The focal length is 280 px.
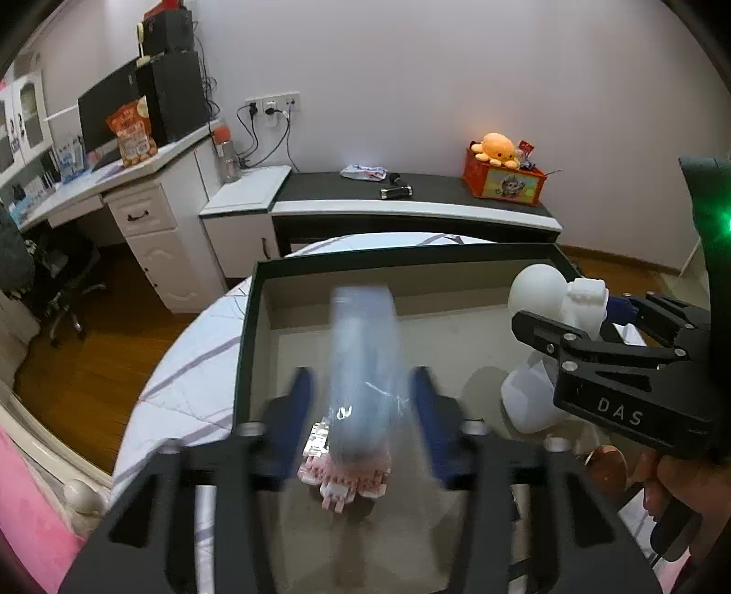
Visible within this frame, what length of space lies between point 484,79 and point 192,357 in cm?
134.5

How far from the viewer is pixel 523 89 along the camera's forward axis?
85.6 cm

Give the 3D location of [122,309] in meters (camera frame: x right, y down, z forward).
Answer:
(-1.334, 0.062, 1.129)

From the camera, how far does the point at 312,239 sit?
1.044 meters

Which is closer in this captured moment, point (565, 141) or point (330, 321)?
point (330, 321)

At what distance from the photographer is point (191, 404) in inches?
7.08

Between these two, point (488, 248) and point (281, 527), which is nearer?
point (281, 527)

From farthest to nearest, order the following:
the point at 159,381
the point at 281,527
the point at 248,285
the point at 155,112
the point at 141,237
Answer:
the point at 141,237
the point at 155,112
the point at 248,285
the point at 159,381
the point at 281,527

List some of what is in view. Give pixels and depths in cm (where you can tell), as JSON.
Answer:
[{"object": "blurred clear plastic case", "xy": [364, 357]}, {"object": "copper disc", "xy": [606, 464]}, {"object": "white desk", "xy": [136, 182], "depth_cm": 64.7}, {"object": "pink block toy", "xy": [348, 477], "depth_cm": 13.2}, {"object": "dark-rimmed open box", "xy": [249, 330], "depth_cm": 17.1}]

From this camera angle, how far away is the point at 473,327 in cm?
23.4

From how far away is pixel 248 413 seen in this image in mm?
143

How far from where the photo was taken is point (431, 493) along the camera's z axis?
5.67 inches

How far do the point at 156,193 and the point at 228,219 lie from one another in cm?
31.6

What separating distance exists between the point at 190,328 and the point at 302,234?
2.748ft

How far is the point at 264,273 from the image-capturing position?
0.210m

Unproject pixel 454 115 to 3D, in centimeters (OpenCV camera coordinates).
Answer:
(38.7, -78.6, 100.2)

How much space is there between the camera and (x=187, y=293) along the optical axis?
3.424ft

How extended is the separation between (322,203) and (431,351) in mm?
885
